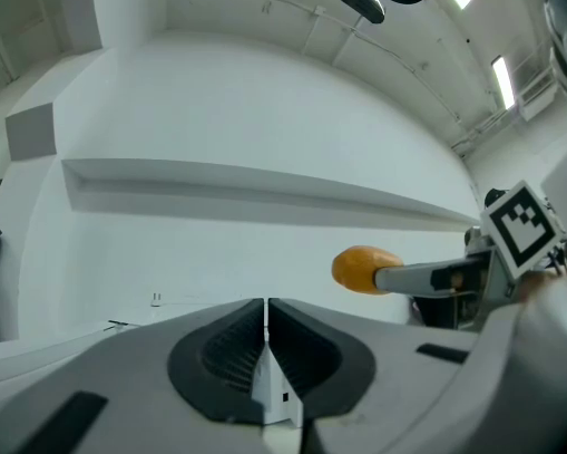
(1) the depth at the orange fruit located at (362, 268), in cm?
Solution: ~19.6 centimetres
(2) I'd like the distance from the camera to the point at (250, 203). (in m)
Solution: ~0.686 metres
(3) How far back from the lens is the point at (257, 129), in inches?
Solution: ~24.1 inches
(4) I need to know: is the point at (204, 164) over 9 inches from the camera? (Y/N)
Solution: Y
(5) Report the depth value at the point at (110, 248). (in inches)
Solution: ~17.1 inches
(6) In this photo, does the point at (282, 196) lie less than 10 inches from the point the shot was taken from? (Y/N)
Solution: N
